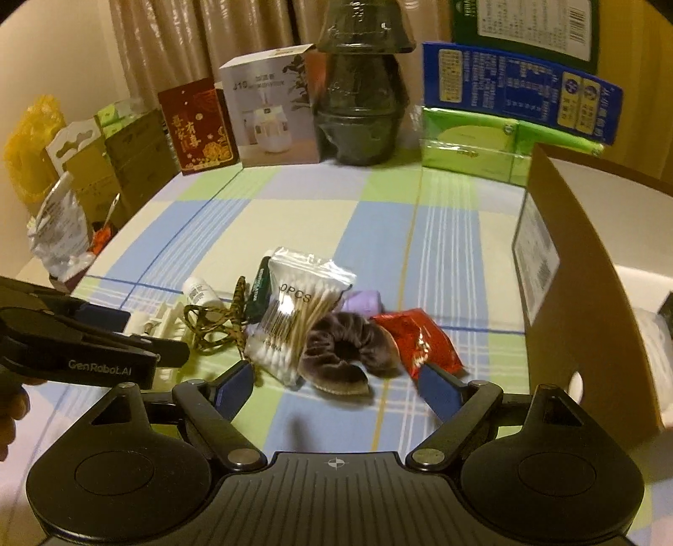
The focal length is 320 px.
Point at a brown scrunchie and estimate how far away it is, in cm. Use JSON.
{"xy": [340, 340], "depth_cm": 19.5}
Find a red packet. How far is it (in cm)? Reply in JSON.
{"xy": [421, 342], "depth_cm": 18.9}
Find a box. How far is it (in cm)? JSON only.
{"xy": [272, 90], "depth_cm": 36.2}
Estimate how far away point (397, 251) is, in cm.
29.1
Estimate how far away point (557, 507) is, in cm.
3.5
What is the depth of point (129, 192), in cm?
88.2
